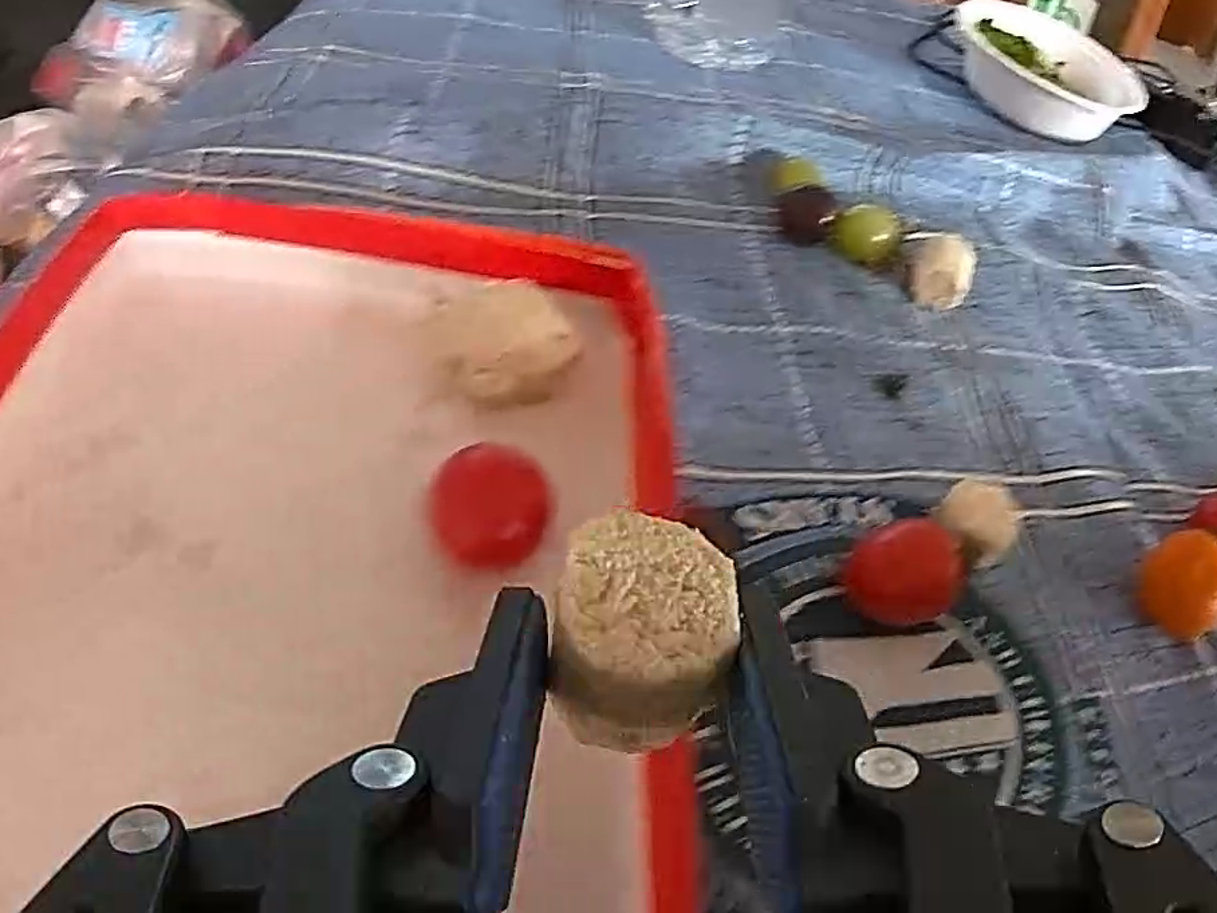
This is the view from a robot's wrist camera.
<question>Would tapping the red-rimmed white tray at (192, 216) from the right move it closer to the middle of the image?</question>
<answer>no</answer>
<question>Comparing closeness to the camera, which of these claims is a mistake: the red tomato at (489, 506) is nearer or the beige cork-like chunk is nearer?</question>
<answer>the red tomato is nearer</answer>
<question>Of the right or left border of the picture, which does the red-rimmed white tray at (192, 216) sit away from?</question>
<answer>right</answer>
